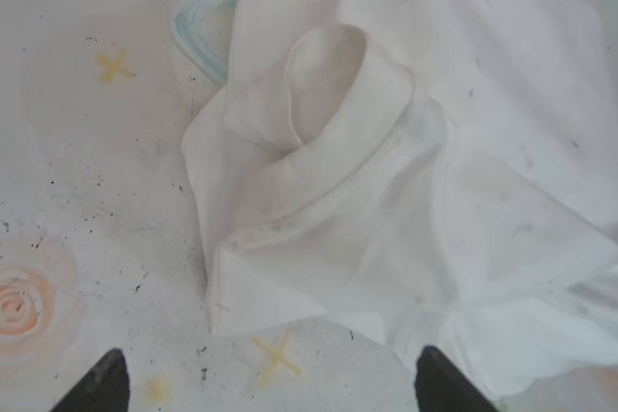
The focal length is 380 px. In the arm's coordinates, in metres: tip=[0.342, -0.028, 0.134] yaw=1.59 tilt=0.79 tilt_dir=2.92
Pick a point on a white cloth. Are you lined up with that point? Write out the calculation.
White cloth: at (409, 154)
Spot straight below the gripper: (226, 329)
Error right in the image ≈ 0.072 m
Error up in the image ≈ 0.072 m
Image right, in the arm's axes = (cos(yaw), sin(yaw)) = (cos(1.59), sin(1.59)) = (-0.019, 1.000)
Image up, in the arm's axes = (-sin(yaw), cos(yaw)) = (-1.000, -0.019)
Move = error right * image right + error up * image up = 0.072 * (-0.019, 1.000) + 0.072 * (-1.000, -0.019) = (-0.073, 0.071) m
New position = tip + move = (0.342, -0.028) + (-0.073, 0.071) = (0.269, 0.043) m
Distance to move = sqrt((-0.073)^2 + 0.071^2) = 0.102 m
Lined up (within 0.02 m)? 0.102 >= 0.02, so no
